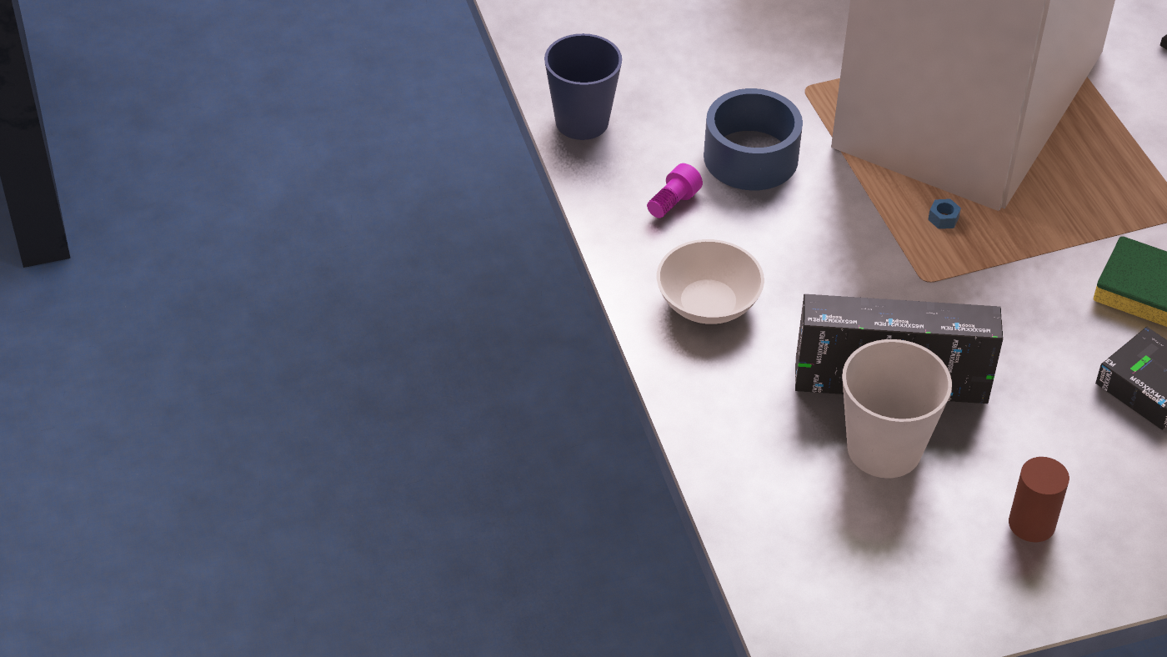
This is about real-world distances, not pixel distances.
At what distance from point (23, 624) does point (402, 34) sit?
3.816 feet

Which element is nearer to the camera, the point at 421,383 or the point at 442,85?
the point at 421,383

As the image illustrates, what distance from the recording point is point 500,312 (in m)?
2.970

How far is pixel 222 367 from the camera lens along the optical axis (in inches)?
114.03

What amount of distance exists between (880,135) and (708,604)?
78.8cm

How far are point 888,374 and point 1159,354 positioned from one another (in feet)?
0.822

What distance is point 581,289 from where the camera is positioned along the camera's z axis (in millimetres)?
3000

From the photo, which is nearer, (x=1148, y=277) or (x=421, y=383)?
(x=1148, y=277)

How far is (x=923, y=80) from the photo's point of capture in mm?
1999

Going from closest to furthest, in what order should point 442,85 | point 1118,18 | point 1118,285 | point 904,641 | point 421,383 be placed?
point 904,641
point 1118,285
point 1118,18
point 421,383
point 442,85

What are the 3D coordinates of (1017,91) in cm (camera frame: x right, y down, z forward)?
(38.7, -21.2, 195.1)

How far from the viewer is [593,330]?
295.0 cm

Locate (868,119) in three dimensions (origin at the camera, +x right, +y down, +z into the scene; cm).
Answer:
(27.0, -19.7, 206.5)

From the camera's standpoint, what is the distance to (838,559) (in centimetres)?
178.3

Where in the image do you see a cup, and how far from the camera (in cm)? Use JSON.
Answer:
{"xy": [894, 393], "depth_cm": 185.9}

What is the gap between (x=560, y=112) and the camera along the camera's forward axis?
6.878ft

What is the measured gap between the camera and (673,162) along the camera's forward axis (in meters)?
2.098

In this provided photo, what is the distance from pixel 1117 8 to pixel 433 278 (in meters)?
1.098

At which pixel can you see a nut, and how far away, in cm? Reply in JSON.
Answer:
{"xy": [944, 208], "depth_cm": 205.1}
